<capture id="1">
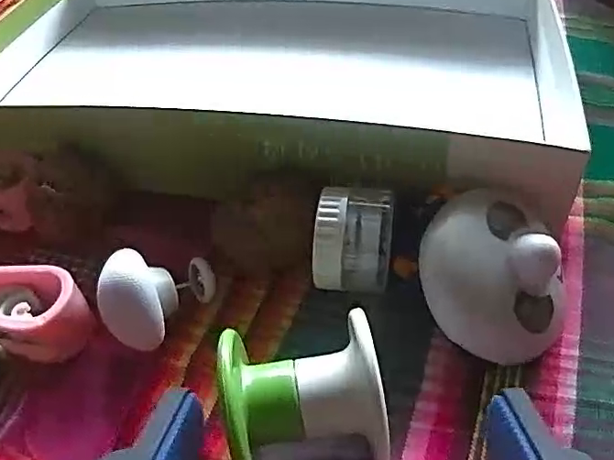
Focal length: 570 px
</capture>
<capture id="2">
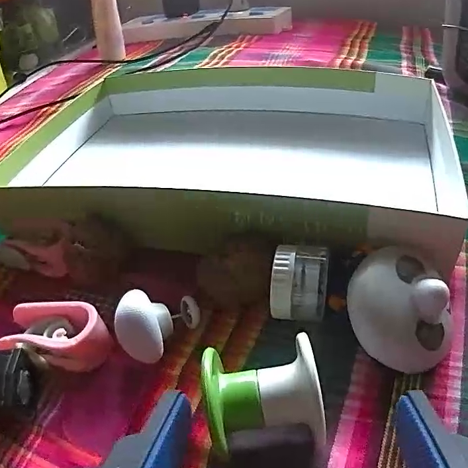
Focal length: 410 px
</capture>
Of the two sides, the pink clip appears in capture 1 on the left.
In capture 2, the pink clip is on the left.
